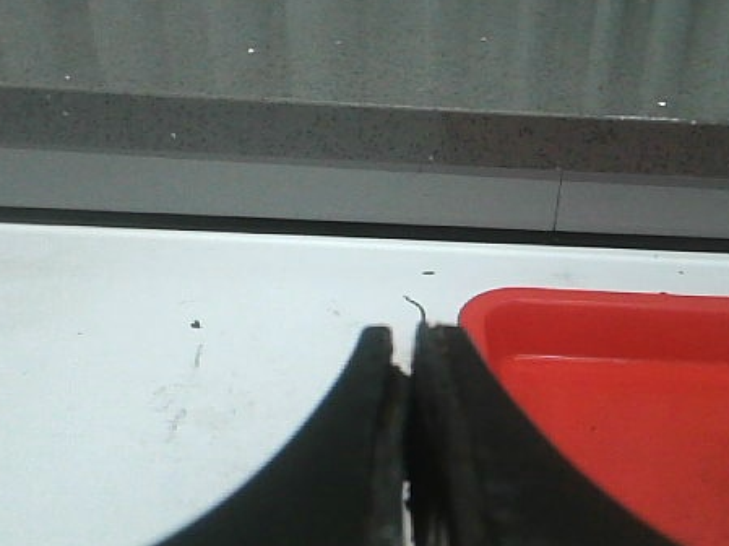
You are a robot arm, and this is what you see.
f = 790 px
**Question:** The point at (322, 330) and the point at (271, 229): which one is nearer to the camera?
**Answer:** the point at (322, 330)

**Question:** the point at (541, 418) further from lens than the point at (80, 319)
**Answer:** no

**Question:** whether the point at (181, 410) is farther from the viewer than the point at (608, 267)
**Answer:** no

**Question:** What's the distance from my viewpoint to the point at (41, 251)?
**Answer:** 52.7 cm

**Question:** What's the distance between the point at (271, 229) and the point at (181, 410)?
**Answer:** 19.1 cm

